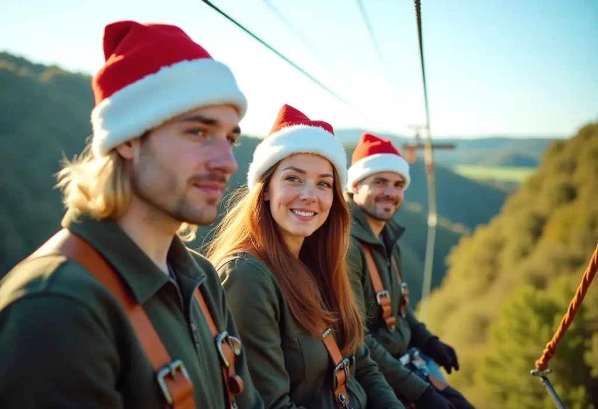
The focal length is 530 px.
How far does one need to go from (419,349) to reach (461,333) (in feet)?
106

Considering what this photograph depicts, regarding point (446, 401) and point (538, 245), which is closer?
point (446, 401)

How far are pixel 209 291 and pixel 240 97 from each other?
0.75 meters

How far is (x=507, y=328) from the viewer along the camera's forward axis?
84.1ft

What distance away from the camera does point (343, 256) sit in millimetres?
3230

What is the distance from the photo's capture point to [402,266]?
4.61 metres

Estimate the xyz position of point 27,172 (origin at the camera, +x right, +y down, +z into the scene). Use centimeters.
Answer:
(-2782, -323, 5403)

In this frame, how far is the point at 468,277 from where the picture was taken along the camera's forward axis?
1745 inches

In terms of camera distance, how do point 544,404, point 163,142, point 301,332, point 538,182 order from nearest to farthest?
point 163,142 < point 301,332 < point 544,404 < point 538,182

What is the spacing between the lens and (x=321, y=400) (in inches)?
106

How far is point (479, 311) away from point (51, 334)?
36.9 meters

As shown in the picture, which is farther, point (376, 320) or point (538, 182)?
point (538, 182)

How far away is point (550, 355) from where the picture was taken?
296 centimetres

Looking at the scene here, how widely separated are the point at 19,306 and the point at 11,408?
23 cm

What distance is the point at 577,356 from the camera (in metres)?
22.9

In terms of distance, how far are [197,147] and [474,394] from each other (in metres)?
30.0

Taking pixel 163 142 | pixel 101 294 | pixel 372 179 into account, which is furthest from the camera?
pixel 372 179

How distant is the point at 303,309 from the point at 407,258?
76.9 m

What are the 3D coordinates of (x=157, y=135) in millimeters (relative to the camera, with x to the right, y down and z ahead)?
(-463, -227, 1726)

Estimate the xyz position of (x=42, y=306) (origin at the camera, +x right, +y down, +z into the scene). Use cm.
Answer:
(-62, 25, 128)

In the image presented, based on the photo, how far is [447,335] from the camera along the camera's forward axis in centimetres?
3572

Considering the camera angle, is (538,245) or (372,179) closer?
(372,179)

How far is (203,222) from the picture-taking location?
5.67ft
